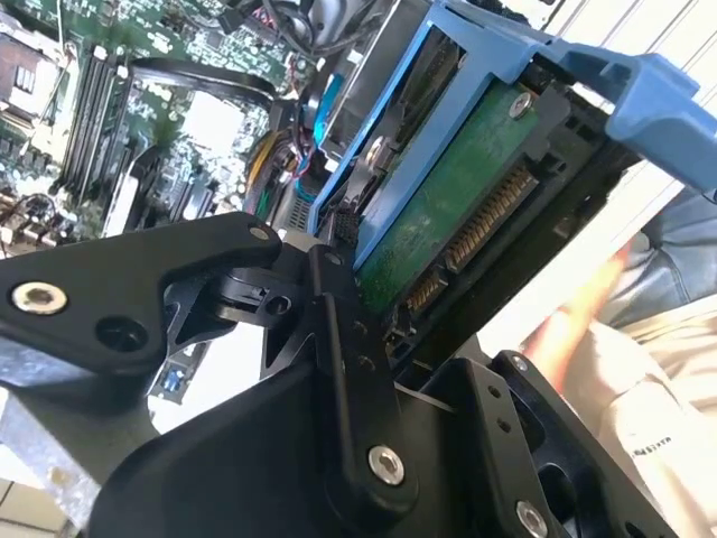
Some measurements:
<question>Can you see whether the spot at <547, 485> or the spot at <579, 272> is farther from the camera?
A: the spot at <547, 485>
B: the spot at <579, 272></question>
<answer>B</answer>
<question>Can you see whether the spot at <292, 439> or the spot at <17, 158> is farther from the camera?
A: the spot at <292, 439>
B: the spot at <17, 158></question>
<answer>B</answer>
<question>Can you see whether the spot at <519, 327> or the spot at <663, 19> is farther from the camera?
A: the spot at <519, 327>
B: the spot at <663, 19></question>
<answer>A</answer>
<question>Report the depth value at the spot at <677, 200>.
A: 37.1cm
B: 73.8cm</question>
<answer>B</answer>
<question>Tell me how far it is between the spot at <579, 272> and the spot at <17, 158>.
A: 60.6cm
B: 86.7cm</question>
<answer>A</answer>
